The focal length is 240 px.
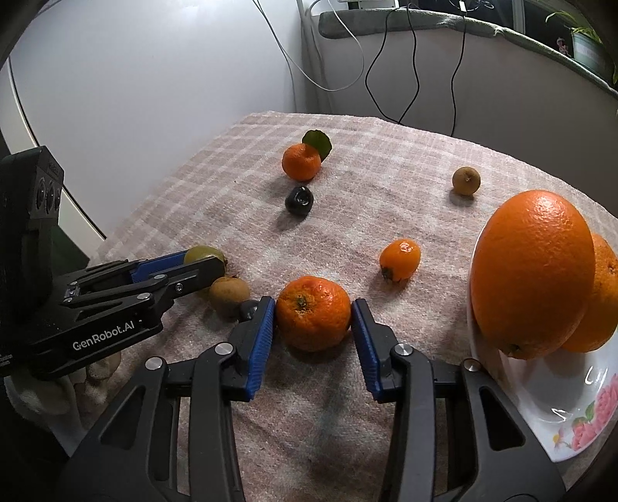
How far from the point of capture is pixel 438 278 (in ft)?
0.457

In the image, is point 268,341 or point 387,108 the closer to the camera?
point 268,341

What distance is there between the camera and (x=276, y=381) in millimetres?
115

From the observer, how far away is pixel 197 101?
322mm

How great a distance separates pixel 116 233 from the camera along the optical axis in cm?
24.6

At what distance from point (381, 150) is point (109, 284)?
28.7cm

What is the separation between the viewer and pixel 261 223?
0.200m

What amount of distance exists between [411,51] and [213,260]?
1.794ft

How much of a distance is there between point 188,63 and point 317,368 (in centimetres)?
44.8

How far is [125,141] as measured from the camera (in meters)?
0.246

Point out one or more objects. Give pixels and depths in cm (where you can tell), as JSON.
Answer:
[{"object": "dark plum", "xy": [299, 199], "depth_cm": 18.9}, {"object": "flowered plate", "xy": [541, 417]}, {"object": "kumquat", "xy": [400, 260], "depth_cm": 13.2}, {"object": "leafed tangerine", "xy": [301, 161], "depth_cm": 21.2}, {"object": "small brown fruit", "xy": [466, 180], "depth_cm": 16.8}]

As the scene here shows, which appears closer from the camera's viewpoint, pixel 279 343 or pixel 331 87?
pixel 279 343

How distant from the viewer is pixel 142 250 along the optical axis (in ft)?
0.679

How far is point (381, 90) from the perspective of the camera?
0.462 metres

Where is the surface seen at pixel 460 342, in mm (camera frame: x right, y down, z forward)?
(86, 57, 109)

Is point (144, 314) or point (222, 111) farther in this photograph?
point (222, 111)

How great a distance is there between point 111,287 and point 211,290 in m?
0.084

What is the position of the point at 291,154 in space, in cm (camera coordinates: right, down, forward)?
(-1.7, -8.4, 21.2)
